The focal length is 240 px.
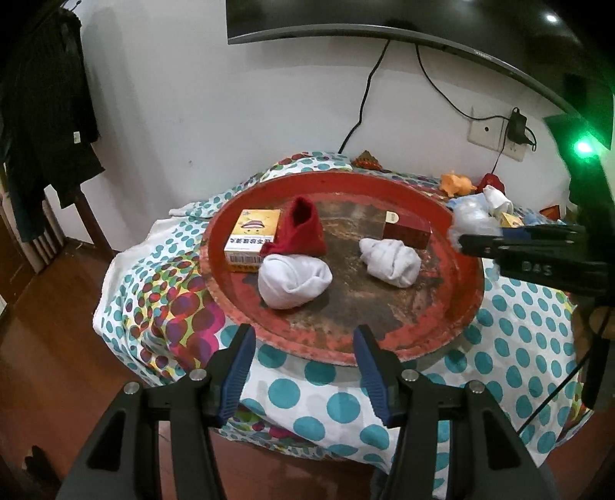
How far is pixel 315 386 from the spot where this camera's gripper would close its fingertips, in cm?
6.7

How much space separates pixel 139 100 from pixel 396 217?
0.826 metres

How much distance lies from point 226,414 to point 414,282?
218 millimetres

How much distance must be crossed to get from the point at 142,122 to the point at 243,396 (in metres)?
0.843

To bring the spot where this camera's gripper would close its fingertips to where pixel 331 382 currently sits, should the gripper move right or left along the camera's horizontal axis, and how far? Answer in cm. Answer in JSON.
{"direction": "right", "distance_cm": 2.1}

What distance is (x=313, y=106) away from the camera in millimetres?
440

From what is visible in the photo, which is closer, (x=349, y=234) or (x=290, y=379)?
(x=290, y=379)

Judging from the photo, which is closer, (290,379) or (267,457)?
(290,379)

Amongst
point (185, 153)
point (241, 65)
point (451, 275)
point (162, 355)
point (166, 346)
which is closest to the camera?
point (451, 275)

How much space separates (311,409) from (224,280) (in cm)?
15.2

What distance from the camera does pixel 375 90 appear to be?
1.241ft

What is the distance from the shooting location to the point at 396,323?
0.665 feet

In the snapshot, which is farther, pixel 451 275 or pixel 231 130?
pixel 231 130

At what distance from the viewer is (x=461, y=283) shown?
0.744 feet

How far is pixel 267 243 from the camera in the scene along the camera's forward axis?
8.17 inches

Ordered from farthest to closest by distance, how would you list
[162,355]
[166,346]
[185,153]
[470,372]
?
1. [185,153]
2. [162,355]
3. [166,346]
4. [470,372]

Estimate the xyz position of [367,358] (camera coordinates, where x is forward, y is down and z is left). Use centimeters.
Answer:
(9.4, 4.0, -2.8)

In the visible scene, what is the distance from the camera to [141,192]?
2.460 feet

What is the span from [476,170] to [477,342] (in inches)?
17.62

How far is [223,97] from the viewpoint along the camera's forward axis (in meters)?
0.460

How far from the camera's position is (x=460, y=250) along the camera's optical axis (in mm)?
178

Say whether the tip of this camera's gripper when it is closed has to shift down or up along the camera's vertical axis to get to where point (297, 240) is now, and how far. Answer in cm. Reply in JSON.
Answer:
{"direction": "up", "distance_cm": 5.6}

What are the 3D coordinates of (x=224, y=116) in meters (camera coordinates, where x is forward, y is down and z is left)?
(0.497, -0.384, 0.205)

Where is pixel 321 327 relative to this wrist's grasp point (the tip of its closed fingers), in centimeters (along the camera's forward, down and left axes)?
(7.3, 2.0, -1.6)

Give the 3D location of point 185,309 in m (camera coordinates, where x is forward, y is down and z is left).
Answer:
(0.218, 0.045, 0.122)

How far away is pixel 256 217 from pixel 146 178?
72.3cm

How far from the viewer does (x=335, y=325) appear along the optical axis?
205mm
